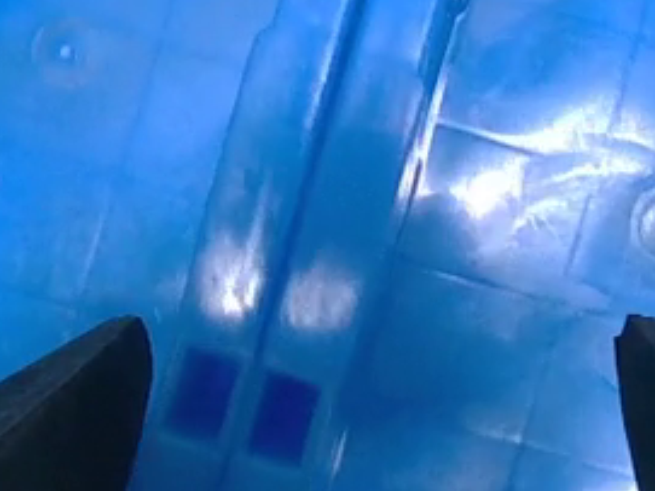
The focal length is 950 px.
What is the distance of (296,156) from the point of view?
122 millimetres

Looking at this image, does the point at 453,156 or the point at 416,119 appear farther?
the point at 453,156

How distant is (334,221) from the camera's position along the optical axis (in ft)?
0.399

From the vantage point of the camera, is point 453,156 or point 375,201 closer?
point 375,201

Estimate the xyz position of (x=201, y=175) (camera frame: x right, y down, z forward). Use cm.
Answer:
(-3.0, -1.7, 23.3)

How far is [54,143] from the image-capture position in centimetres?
23.6

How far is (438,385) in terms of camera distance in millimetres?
230

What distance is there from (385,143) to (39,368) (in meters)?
0.052

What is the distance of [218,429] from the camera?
0.401ft

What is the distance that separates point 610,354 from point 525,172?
1.91 inches

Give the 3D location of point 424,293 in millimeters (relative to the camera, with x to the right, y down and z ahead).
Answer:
(24, 12, 230)

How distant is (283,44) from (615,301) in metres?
0.135

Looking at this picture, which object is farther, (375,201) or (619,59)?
(619,59)

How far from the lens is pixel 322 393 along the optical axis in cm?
12.2

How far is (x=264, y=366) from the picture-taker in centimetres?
12.2

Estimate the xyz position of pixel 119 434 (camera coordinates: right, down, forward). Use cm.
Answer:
(-2.9, 2.6, 13.5)

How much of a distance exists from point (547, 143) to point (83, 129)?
0.113m

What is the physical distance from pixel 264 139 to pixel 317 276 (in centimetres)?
1.9

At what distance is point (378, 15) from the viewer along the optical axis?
0.398ft

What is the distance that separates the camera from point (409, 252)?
230 mm
